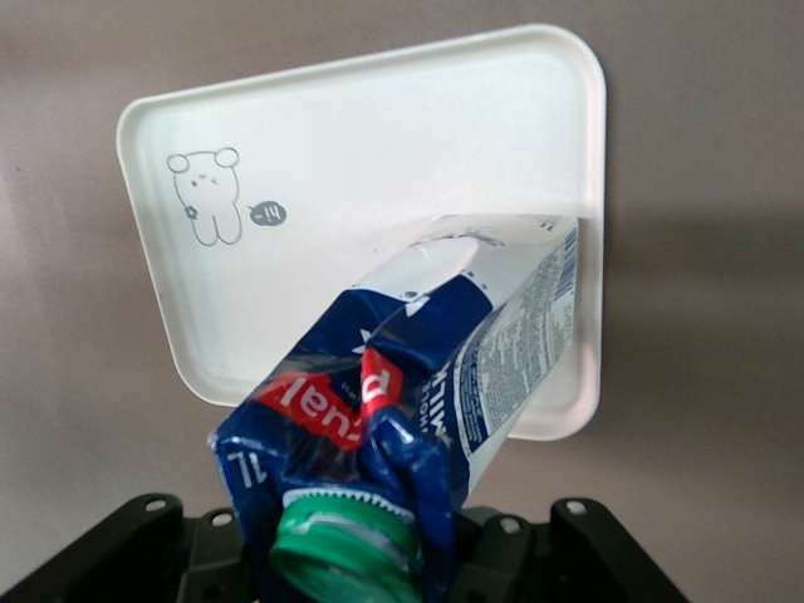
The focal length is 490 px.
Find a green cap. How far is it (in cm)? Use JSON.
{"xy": [342, 549], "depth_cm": 8.5}
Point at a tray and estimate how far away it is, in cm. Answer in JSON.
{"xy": [274, 185], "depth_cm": 30.6}
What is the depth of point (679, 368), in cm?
25.8
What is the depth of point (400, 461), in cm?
8.9
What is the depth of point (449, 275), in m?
0.132
